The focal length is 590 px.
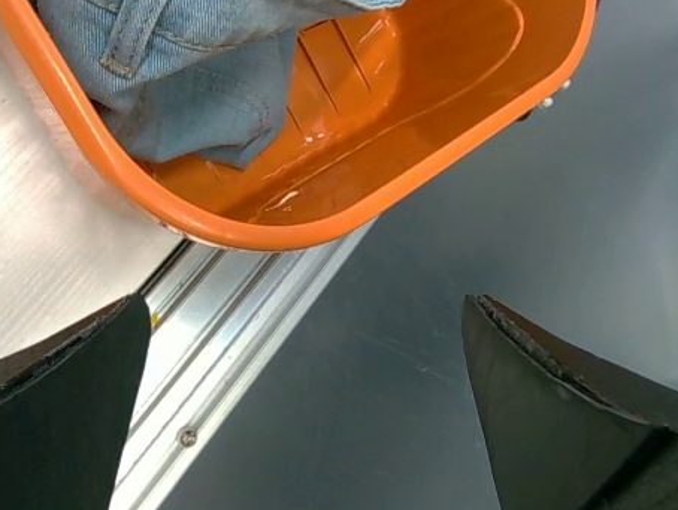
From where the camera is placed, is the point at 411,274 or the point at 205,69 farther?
the point at 411,274

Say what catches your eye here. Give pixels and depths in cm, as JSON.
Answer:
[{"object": "aluminium rail", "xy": [239, 340], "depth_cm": 37.7}]

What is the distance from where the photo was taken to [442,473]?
1.513ft

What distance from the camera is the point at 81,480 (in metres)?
0.110

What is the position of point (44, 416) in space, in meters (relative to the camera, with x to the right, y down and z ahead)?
(-0.049, 0.026, 0.095)

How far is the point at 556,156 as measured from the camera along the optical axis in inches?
21.16

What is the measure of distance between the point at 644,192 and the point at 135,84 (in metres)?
0.557

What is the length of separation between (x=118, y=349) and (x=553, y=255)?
1.546 feet

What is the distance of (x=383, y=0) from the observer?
0.244 m

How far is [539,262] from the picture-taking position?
52.3 centimetres

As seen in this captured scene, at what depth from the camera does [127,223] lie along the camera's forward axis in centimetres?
34.2

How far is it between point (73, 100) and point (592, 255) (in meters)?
0.505

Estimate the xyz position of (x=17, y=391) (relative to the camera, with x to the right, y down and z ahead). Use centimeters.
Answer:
(-4.9, 2.1, 8.8)

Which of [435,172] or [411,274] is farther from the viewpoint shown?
[411,274]

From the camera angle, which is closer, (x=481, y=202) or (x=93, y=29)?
(x=93, y=29)

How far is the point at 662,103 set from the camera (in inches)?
24.64

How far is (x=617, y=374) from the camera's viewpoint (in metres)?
0.094

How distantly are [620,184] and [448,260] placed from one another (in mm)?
239
